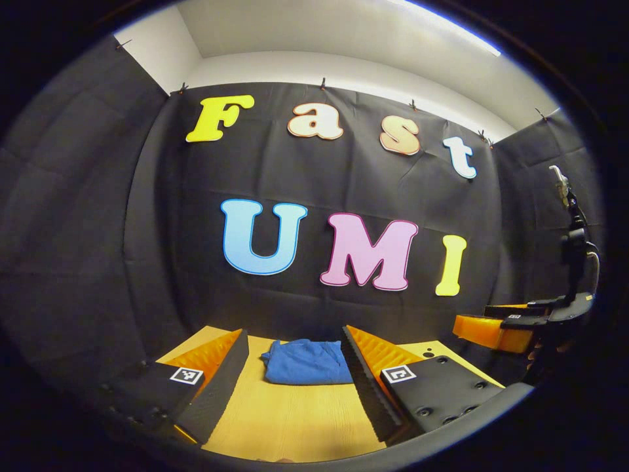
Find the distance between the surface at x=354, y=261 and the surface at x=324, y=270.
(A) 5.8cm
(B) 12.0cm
(B) 12.0cm
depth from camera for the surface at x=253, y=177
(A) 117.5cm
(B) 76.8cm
(B) 76.8cm
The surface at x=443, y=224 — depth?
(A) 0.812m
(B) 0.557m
(A) 0.812m
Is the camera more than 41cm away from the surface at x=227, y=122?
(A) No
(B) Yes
(B) Yes
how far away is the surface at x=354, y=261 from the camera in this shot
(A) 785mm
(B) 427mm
(A) 785mm
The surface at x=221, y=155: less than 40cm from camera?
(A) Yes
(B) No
(B) No
